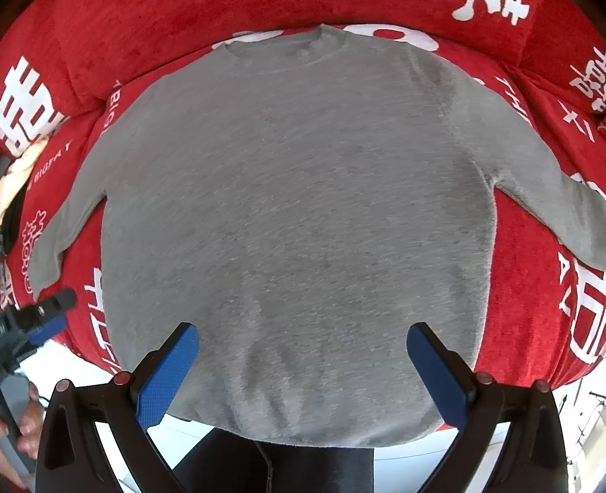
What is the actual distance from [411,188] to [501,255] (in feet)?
0.366

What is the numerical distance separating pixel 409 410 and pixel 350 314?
0.101 metres

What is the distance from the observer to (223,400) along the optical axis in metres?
0.167

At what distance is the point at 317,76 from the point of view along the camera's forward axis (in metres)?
0.180

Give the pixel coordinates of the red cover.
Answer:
(126,15)

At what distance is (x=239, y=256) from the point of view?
178 millimetres

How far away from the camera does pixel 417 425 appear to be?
156mm

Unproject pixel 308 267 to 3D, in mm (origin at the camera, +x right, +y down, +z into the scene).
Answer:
(4, 15, 178)

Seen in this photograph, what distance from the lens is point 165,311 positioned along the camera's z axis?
0.170m

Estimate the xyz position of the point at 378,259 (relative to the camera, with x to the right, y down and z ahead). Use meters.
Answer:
(0.055, 0.009, 0.176)

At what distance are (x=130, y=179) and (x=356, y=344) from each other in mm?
234

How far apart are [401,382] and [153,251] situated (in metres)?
0.221

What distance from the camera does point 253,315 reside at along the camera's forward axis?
17.0cm

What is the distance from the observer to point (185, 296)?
0.173 meters

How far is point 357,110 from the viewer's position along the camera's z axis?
173mm

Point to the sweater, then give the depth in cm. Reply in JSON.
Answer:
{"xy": [300, 204], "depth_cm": 17.8}
